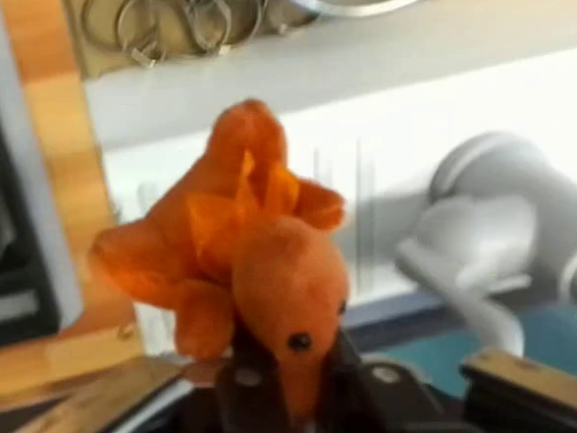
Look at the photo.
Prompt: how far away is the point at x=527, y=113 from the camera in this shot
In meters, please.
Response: 0.314 m

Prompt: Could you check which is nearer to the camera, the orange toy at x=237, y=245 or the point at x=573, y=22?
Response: the orange toy at x=237, y=245

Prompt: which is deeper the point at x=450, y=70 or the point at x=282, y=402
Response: the point at x=450, y=70

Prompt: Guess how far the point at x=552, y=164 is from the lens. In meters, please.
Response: 0.332 m

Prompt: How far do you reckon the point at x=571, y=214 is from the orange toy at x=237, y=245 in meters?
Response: 0.170 m

